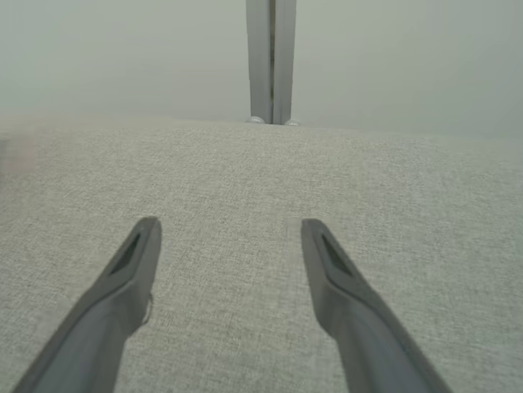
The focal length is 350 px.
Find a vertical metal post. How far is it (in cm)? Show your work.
Pixel: (263, 28)
Endpoints: (246, 33), (295, 33)
Apparent span = 295 - 246 = 49 px
Real span ≈ 7.9 cm
Depth = focal length * real span / apparent span = 350 * 7.9 / 49 = 56.4 cm
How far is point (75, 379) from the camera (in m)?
0.061
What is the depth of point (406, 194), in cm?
24.1
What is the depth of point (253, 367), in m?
0.153
